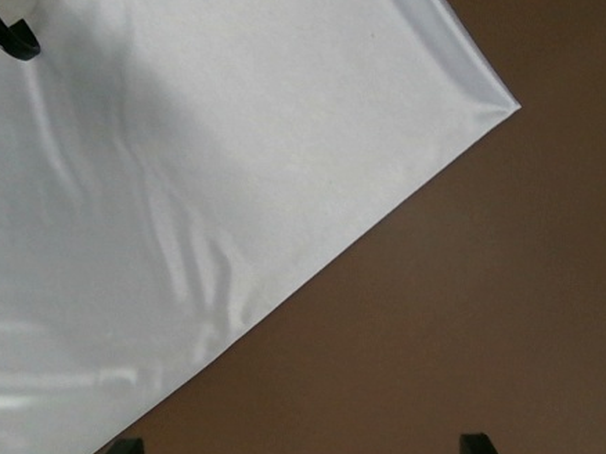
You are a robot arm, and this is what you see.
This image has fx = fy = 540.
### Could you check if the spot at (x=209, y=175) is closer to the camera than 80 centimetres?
yep

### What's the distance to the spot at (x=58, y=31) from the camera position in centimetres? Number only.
52.1

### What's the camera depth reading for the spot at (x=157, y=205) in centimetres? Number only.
55.2

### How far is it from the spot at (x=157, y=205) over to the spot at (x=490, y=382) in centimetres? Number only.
42.3

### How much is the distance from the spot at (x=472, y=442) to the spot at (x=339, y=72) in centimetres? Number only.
45.4

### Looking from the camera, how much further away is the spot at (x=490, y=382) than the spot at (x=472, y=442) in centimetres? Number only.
46.9

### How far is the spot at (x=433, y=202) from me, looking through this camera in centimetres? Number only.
56.8

